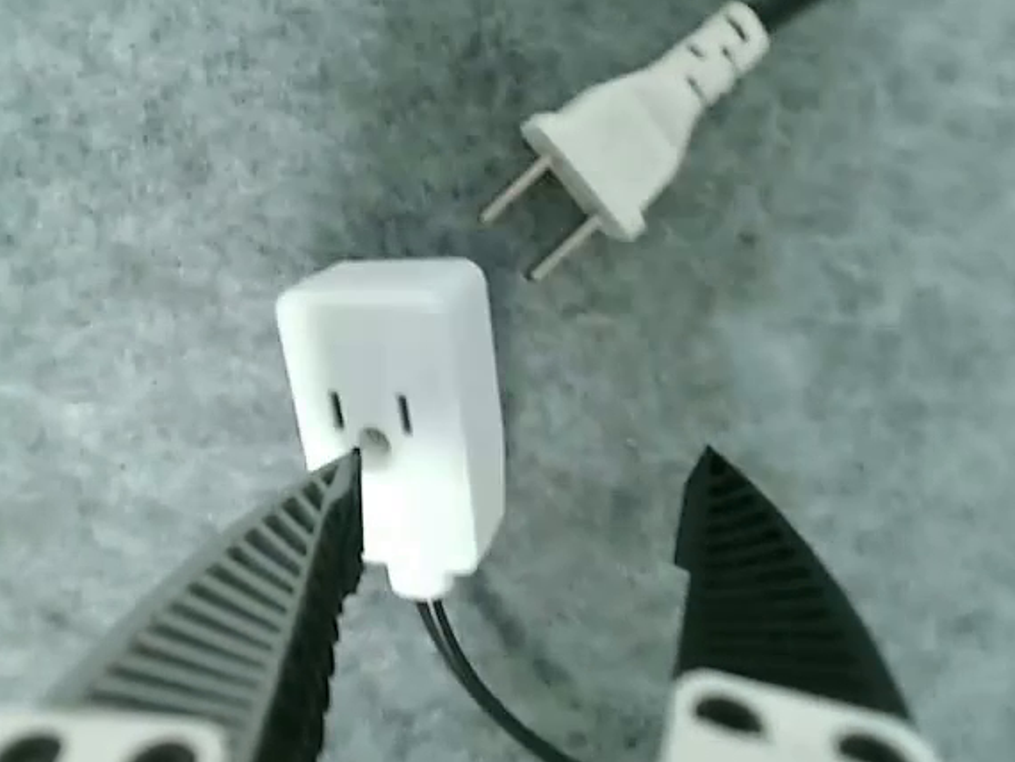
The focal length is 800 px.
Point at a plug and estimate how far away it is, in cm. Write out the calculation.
Pixel: (617, 141)
Edge pixels: (599, 84), (662, 193)
Size in the image = √((662 - 599)² + (193 - 84)²) = 126 px
Real size ≈ 2.0 cm
Distance = focal length · real size / size in the image = 800 · 2.0 / 126 = 12.7 cm
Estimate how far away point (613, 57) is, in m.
0.132
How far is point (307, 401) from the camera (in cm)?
12.7
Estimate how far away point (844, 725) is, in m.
0.076
